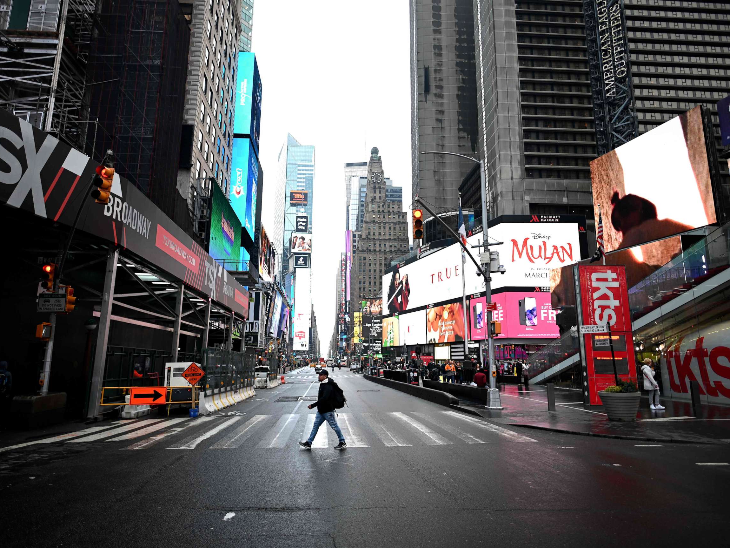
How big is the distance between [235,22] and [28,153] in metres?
66.3

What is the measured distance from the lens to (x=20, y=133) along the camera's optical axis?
36.8ft

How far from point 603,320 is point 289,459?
49.0 feet

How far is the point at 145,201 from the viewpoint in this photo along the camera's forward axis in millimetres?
17004

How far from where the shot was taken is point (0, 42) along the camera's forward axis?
26.2 m

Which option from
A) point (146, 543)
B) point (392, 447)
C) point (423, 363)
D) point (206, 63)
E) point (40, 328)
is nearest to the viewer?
point (146, 543)

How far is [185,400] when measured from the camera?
1674cm

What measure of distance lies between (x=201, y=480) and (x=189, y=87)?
162 feet

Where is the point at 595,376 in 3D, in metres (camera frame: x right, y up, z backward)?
(9.10, -4.05, -18.59)

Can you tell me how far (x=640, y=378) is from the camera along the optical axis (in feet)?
74.3

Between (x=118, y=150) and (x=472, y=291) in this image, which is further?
(x=472, y=291)

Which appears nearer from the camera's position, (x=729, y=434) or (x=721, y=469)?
(x=721, y=469)

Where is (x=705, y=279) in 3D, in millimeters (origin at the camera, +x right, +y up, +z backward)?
(13933, -211, -19461)

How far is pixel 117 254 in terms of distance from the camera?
50.0ft

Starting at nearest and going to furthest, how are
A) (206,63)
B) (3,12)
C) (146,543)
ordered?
(146,543) < (3,12) < (206,63)

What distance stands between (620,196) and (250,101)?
57.8 m

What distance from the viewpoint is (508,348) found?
6594cm

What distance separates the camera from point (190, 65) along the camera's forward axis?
48220 mm

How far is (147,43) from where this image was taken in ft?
118

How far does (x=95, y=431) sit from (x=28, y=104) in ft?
84.7

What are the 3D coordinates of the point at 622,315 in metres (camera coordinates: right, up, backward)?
(10.39, -1.70, -19.05)

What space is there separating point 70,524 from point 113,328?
16.9 m

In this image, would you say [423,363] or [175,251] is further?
[423,363]
